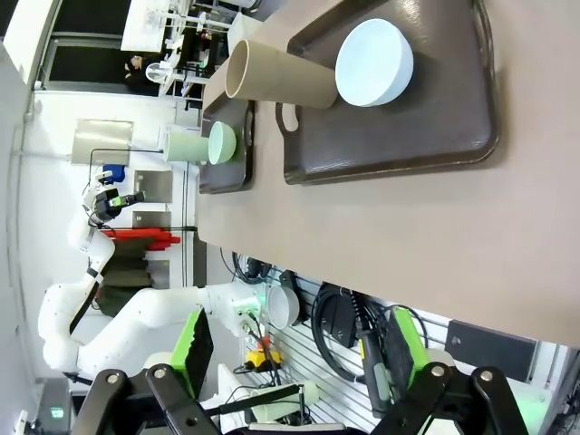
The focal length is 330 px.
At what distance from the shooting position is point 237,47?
0.431 metres

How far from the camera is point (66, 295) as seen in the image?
86.1 cm

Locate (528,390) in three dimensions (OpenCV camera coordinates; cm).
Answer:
(33.3, 23.3, 33.2)

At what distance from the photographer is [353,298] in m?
0.637

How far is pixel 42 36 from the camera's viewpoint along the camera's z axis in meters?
2.637

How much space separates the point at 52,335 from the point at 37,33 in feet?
12.462

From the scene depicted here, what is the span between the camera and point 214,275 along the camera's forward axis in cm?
377.7

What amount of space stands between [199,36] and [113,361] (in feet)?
9.085

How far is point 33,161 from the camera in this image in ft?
10.037

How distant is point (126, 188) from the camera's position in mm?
3744

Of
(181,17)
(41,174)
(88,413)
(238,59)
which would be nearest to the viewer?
(88,413)

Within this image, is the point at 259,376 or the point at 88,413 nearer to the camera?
the point at 88,413

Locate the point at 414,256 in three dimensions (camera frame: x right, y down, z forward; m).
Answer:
(0.148, 0.038, 0.375)

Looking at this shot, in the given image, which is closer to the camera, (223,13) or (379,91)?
(379,91)

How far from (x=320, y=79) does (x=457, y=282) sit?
336mm

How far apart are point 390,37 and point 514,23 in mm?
145

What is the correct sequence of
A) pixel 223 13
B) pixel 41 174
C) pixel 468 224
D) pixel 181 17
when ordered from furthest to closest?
pixel 41 174 → pixel 223 13 → pixel 181 17 → pixel 468 224

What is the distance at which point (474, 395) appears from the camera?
0.268ft

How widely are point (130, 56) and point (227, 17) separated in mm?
1490

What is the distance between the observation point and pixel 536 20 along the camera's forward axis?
216 mm

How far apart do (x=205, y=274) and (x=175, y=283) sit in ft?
1.935

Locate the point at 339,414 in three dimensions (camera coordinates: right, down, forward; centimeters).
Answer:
(11.8, 46.3, 70.4)

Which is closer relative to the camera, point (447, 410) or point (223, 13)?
point (447, 410)
